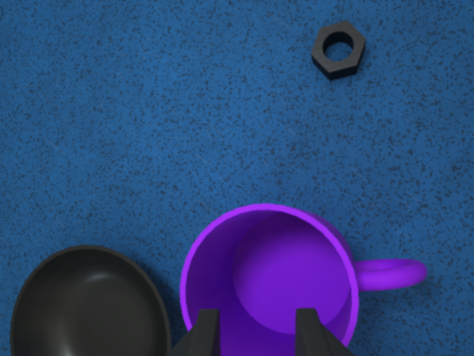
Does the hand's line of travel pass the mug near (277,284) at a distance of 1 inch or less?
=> no
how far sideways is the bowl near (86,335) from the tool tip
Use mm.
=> left by 131 millimetres
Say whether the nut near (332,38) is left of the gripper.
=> no
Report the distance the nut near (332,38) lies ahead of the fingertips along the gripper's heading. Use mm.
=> 168 millimetres
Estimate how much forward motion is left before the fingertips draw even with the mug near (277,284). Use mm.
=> 138 millimetres
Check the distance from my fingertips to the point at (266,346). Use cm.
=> 12.0 centimetres
